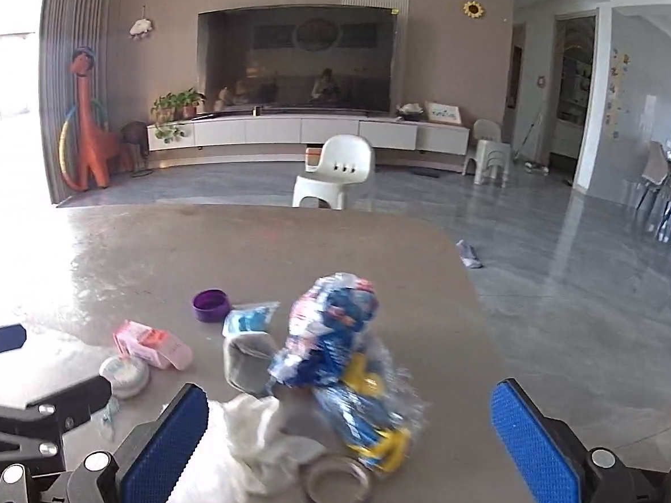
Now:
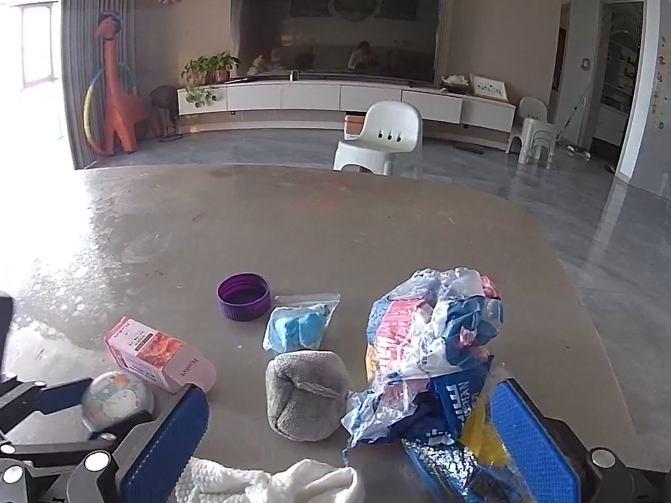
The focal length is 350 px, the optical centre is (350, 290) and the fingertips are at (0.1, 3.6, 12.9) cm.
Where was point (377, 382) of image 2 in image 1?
[287, 343]
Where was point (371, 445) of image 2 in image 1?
[288, 386]
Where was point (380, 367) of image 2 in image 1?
[290, 335]
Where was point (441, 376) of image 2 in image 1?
[321, 335]
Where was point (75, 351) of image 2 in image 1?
[87, 348]
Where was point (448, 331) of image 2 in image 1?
[324, 307]
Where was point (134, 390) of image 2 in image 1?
[135, 365]
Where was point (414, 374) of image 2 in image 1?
[305, 334]
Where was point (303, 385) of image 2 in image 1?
[245, 351]
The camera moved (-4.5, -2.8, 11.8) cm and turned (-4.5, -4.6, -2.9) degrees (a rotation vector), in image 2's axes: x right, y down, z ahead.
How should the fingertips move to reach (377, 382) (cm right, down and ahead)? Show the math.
Match in image 1: (287, 343)
Lens distortion: small
Corrected for the turn = (287, 343) rotated by (4.5, 4.6, 2.9) degrees = (314, 312)
Shift in y = 312 - 382 = -70 px
Pixels from centre = 312 - 290 = 22 px
Depth = (focal length * move down - pixels from centre * move ahead) / shift = (350 * (-2.8) - 22 * 11.8) / (-70) = (-980 - 259.6) / (-70) = -1239.6 / (-70) = 17.7 cm
Right of the camera ~ 1.4 cm
Down from the camera ~ 4.8 cm
Offset = (right, down, depth) - fingertips = (1.4, 4.8, 17.7) - (0.1, 3.6, 12.9) = (1.3, 1.2, 4.8) cm
Between the fingers? no
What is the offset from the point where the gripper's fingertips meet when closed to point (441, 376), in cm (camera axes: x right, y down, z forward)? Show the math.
Match in image 1: (321, 335)
Lens distortion: small
Corrected for the turn = (321, 335) rotated by (4.5, 4.6, 2.9) degrees = (348, 306)
Shift in x = 348 - 441 = -93 px
Pixels from centre = 348 - 350 = -2 px
Depth = (focal length * move right - pixels from centre * move ahead) / shift = (350 * (-4.5) - (-2) * 11.8) / (-93) = (-1575 - (-23.6)) / (-93) = -1551.4 / (-93) = 16.7 cm
Right of the camera ~ 4.6 cm
Down from the camera ~ 4.3 cm
Offset = (right, down, depth) - fingertips = (4.6, 4.3, 16.7) - (0.1, 3.6, 12.9) = (4.5, 0.7, 3.8) cm
Between the fingers? no
